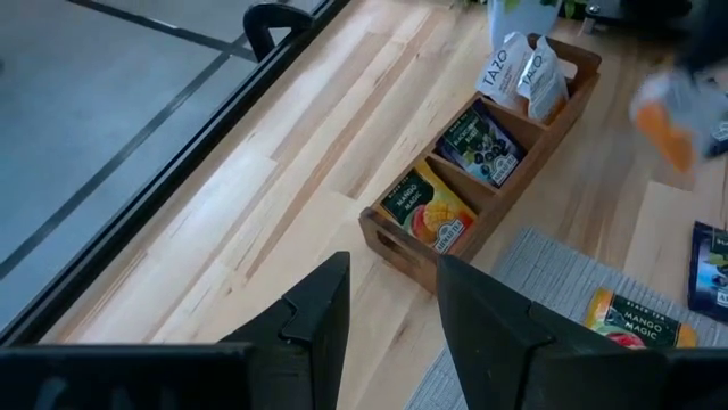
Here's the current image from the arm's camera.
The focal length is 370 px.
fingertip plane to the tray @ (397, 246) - 15.2 cm
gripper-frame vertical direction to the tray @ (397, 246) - down
